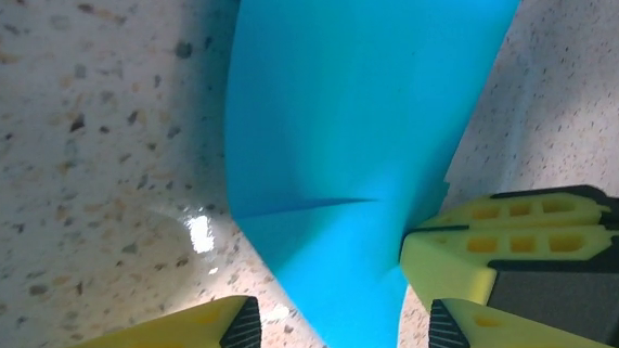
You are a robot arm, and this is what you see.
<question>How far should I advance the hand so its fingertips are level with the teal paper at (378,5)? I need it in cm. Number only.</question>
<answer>4.9</answer>
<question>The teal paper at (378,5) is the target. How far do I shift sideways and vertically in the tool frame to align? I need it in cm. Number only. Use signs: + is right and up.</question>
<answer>[0.8, 5.9]</answer>
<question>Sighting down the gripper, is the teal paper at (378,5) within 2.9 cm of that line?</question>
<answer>No</answer>
